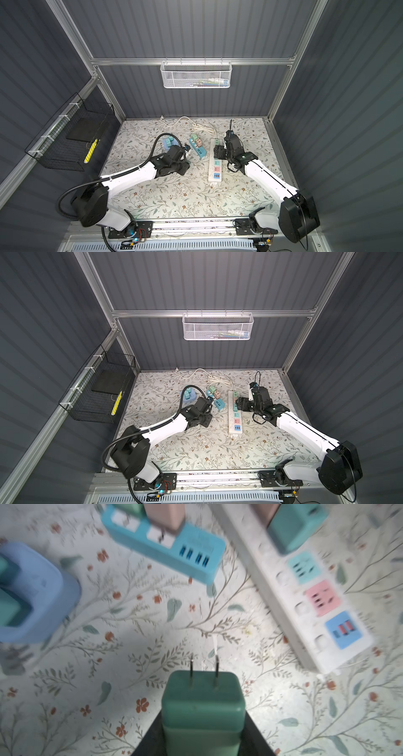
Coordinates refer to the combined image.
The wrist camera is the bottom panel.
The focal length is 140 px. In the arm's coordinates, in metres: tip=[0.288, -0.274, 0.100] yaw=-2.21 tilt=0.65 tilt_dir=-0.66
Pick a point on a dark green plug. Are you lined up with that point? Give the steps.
Dark green plug: pixel (202, 700)
Spot straight below the gripper: (200, 712)
Error right in the picture ≈ 0.001 m
Error up in the picture ≈ 0.014 m
Picture right, in the arm's axes = (cos(yaw), sin(yaw)) = (cos(-2.21), sin(-2.21)) = (-0.597, -0.803)
Picture up, in the arm's axes = (-sin(yaw), cos(yaw)) = (0.803, -0.597)
Move = error right × picture right + error up × picture up = 0.001 × (-0.597, -0.803) + 0.014 × (0.803, -0.597) = (0.011, -0.009) m
Goal = tip + move = (0.288, -0.274) + (0.011, -0.009) = (0.299, -0.283) m
Length of the move = √(0.011² + (-0.009)²) = 0.014 m
Lined up (within 0.02 m)? 0.014 < 0.02, so yes
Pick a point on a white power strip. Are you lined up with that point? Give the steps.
White power strip: pixel (272, 580)
Spot straight below the gripper: (200, 712)
Error right in the picture ≈ 0.090 m
Error up in the picture ≈ 0.120 m
Picture right, in the arm's axes = (cos(yaw), sin(yaw)) = (cos(-2.21), sin(-2.21)) = (-0.597, -0.803)
Picture up, in the arm's axes = (-sin(yaw), cos(yaw)) = (0.803, -0.597)
Move = error right × picture right + error up × picture up = 0.090 × (-0.597, -0.803) + 0.120 × (0.803, -0.597) = (0.043, -0.144) m
Goal = tip + move = (0.288, -0.274) + (0.043, -0.144) = (0.331, -0.418) m
Length of the move = √(0.043² + (-0.144)²) = 0.150 m
Lined up (within 0.02 m)? 0.150 ≥ 0.02, so no
